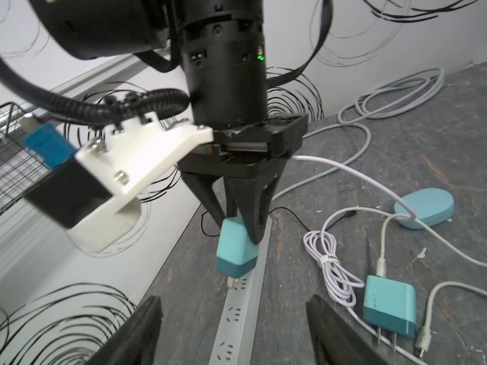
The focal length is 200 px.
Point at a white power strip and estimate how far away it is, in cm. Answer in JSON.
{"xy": [236, 332], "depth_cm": 27.1}
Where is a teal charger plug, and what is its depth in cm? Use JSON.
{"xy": [390, 297], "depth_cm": 20.6}
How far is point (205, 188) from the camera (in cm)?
16.5
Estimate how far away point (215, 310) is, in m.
0.351
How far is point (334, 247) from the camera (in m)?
0.299
